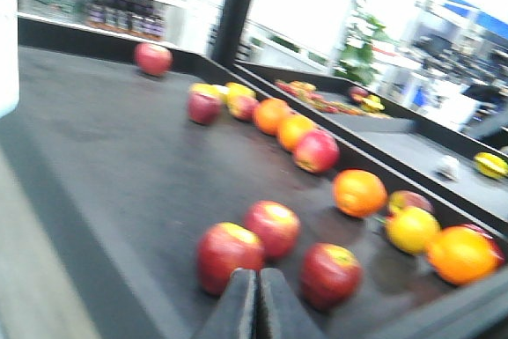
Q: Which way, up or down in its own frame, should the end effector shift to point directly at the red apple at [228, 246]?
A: down
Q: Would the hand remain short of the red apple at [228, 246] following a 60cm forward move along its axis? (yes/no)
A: no
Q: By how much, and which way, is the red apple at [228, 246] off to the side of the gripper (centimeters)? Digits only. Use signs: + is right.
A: -2.9
